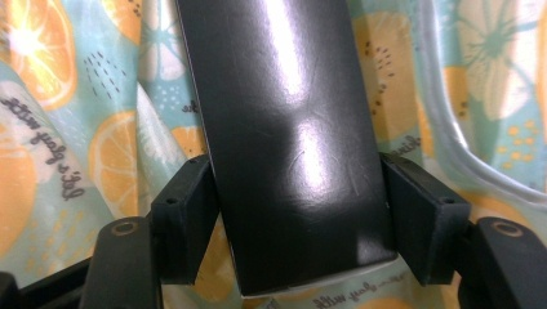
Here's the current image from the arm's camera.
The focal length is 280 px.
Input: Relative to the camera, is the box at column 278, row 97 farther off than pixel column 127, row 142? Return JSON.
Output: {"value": false}
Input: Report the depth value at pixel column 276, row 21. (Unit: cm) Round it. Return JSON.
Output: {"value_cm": 8}
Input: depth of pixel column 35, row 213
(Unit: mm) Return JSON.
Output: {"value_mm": 75}
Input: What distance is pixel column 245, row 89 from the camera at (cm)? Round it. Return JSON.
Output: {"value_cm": 8}
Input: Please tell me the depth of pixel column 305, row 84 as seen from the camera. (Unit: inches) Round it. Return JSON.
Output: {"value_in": 3}
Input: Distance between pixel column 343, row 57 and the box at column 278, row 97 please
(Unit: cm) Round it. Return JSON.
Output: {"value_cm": 2}
